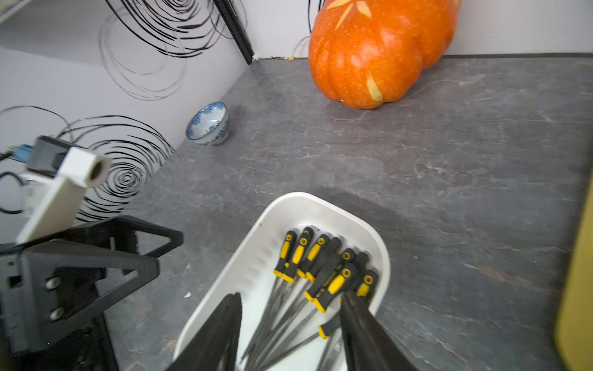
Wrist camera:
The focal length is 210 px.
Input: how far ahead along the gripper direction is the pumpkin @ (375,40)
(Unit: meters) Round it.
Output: I'd say 0.27 meters.
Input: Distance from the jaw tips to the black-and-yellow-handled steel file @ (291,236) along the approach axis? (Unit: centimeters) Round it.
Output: About 18 centimeters.
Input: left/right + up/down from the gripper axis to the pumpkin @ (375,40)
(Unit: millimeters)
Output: It's 113 millimeters right and 126 millimeters up in the gripper's frame.
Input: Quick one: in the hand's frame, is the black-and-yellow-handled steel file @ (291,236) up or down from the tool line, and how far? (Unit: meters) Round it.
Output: It's 0.11 meters down.
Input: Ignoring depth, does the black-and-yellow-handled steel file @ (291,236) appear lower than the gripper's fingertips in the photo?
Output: No.
